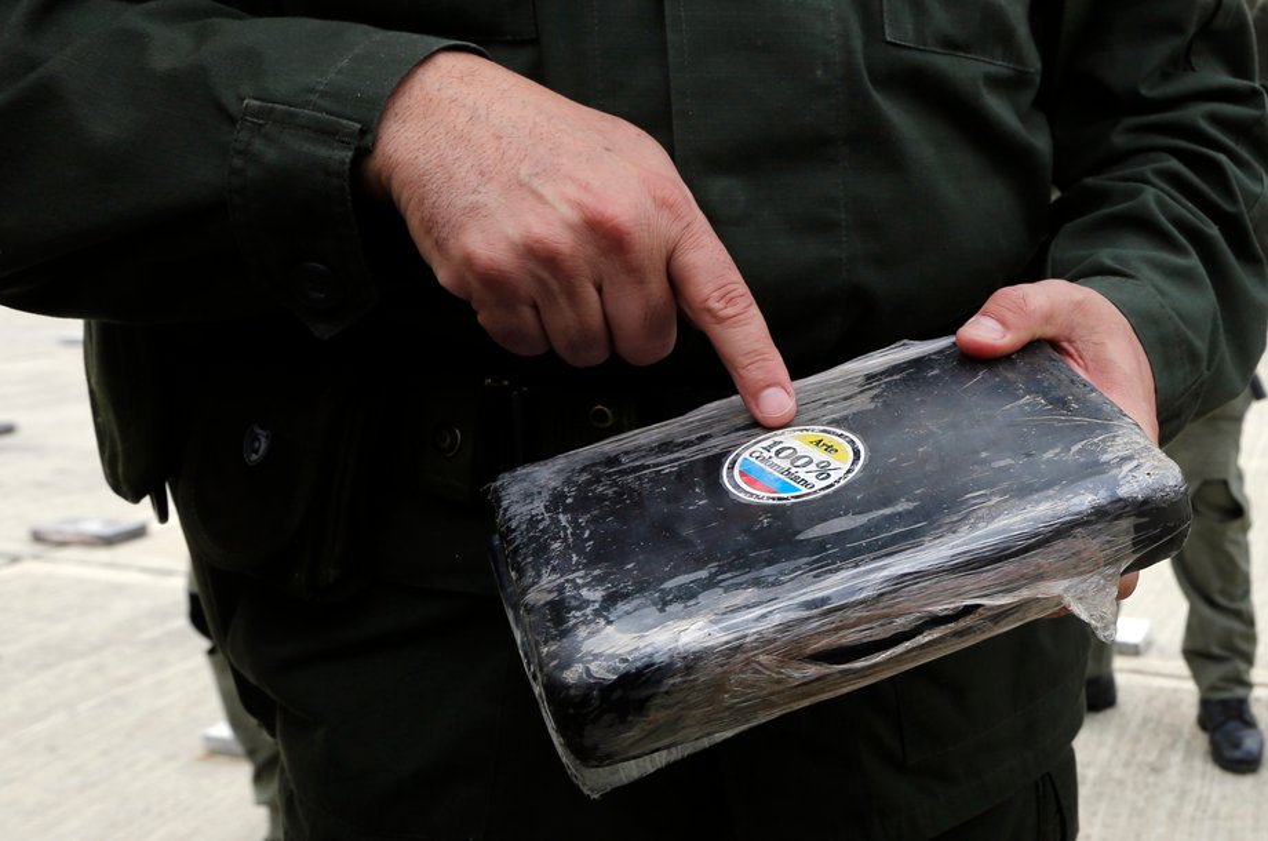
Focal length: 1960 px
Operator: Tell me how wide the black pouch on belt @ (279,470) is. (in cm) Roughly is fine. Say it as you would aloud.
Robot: eight centimetres
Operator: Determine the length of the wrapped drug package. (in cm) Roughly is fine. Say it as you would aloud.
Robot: twenty centimetres
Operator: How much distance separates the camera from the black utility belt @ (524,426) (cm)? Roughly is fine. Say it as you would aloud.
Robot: sixty-nine centimetres
